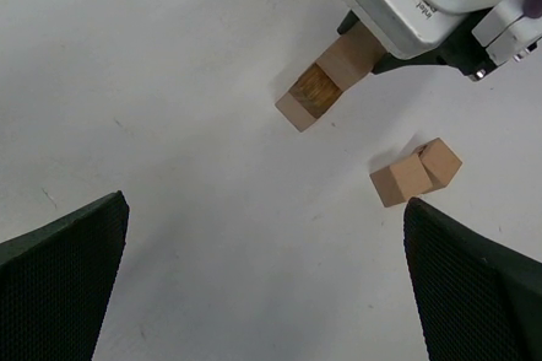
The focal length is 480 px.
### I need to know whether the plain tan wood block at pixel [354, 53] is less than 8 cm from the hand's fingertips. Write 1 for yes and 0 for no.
0

